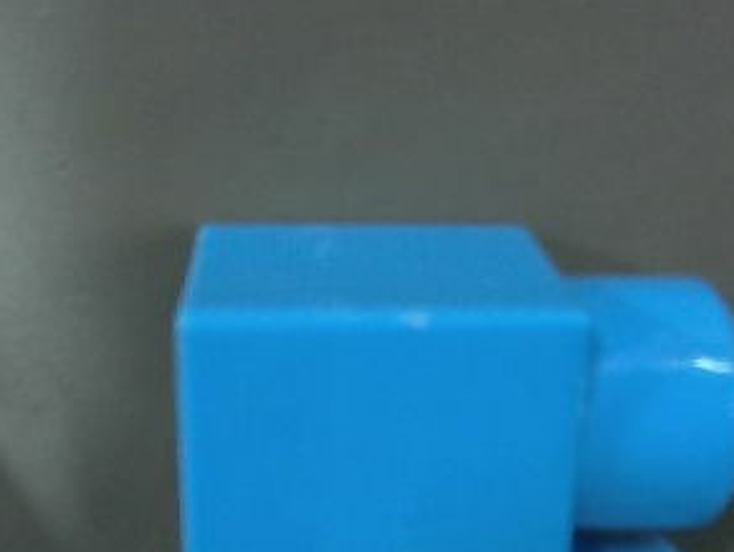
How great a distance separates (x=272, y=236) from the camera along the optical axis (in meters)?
0.126

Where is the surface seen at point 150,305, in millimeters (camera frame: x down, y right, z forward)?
(3, -26, 138)

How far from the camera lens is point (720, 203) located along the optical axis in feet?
0.459

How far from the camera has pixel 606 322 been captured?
0.390 ft

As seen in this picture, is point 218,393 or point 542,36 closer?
point 218,393

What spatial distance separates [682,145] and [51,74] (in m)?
0.072

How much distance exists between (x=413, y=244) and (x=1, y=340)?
0.168 ft

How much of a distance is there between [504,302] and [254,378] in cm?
2.4

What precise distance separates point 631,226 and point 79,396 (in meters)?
0.069

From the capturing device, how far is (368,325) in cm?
10.5

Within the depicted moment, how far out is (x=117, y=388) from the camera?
141 millimetres

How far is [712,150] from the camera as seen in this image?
13.8cm

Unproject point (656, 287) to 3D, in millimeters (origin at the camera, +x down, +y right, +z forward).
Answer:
(1, 31, 126)

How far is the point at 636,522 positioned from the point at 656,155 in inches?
1.68

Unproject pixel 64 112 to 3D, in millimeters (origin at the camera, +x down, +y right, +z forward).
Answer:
(-18, -34, 131)

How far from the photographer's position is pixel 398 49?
0.431 ft

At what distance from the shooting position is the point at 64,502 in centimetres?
14.5

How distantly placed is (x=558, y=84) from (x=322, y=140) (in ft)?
0.090

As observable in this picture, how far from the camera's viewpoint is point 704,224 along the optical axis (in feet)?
0.461

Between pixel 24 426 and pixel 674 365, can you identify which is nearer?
pixel 674 365

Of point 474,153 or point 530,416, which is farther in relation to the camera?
point 474,153
